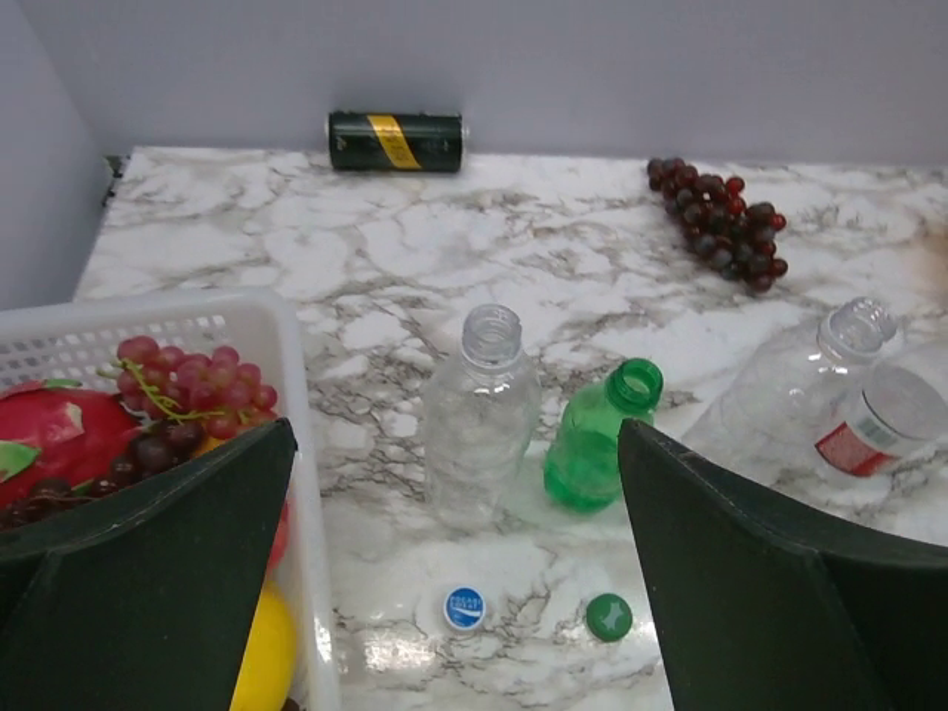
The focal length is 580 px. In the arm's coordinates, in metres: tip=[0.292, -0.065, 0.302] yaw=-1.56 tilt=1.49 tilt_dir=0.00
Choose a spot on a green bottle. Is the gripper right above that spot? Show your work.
Green bottle: pixel (581, 470)
Spot straight below the gripper: (429, 639)
Offset right in the picture ≈ 0.092 m
Offset up in the picture ≈ 0.087 m
Picture right, in the arm's axes = (cos(yaw), sin(yaw)) = (cos(-1.56), sin(-1.56)) = (0.011, -1.000)
Picture up, in the arm's axes = (-sin(yaw), cos(yaw)) = (1.000, 0.011)
Move = offset right × picture right + offset up × picture up = 0.092 × (0.011, -1.000) + 0.087 × (1.000, 0.011) = (0.088, -0.091) m
New position = tip + move = (0.292, -0.065) + (0.088, -0.091) = (0.380, -0.156) m
Length of the move = √(0.088² + (-0.091)²) = 0.127 m
Lined up (within 0.02 m)? 0.127 ≥ 0.02, so no
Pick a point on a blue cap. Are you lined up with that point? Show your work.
Blue cap: pixel (465, 608)
Spot straight below the gripper: (429, 639)
Offset right in the picture ≈ 0.023 m
Offset up in the picture ≈ 0.017 m
Picture right, in the arm's axes = (cos(yaw), sin(yaw)) = (cos(-1.56), sin(-1.56)) = (0.011, -1.000)
Picture up, in the arm's axes = (-sin(yaw), cos(yaw)) = (1.000, 0.011)
Move = offset right × picture right + offset up × picture up = 0.023 × (0.011, -1.000) + 0.017 × (1.000, 0.011) = (0.017, -0.023) m
New position = tip + move = (0.292, -0.065) + (0.017, -0.023) = (0.309, -0.088) m
Length of the move = √(0.017² + (-0.023)²) = 0.029 m
Lined up (within 0.02 m)? 0.029 ≥ 0.02, so no
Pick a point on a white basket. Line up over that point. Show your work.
White basket: pixel (70, 339)
Spot straight below the gripper: (429, 639)
Offset right in the picture ≈ -0.248 m
Offset up in the picture ≈ 0.163 m
Picture right, in the arm's axes = (cos(yaw), sin(yaw)) = (cos(-1.56), sin(-1.56)) = (0.011, -1.000)
Picture up, in the arm's axes = (-sin(yaw), cos(yaw)) = (1.000, 0.011)
Move = offset right × picture right + offset up × picture up = -0.248 × (0.011, -1.000) + 0.163 × (1.000, 0.011) = (0.160, 0.250) m
New position = tip + move = (0.292, -0.065) + (0.160, 0.250) = (0.452, 0.185) m
Length of the move = √(0.160² + 0.250²) = 0.297 m
Lined up before the move (within 0.02 m)? 0.297 ≥ 0.02, so no
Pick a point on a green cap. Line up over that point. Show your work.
Green cap: pixel (608, 613)
Spot straight below the gripper: (429, 639)
Offset right in the picture ≈ 0.119 m
Offset up in the picture ≈ 0.015 m
Picture right, in the arm's axes = (cos(yaw), sin(yaw)) = (cos(-1.56), sin(-1.56)) = (0.011, -1.000)
Picture up, in the arm's axes = (-sin(yaw), cos(yaw)) = (1.000, 0.011)
Move = offset right × picture right + offset up × picture up = 0.119 × (0.011, -1.000) + 0.015 × (1.000, 0.011) = (0.016, -0.119) m
New position = tip + move = (0.292, -0.065) + (0.016, -0.119) = (0.308, -0.184) m
Length of the move = √(0.016² + (-0.119)²) = 0.120 m
Lined up before the move (within 0.02 m)? 0.120 ≥ 0.02, so no
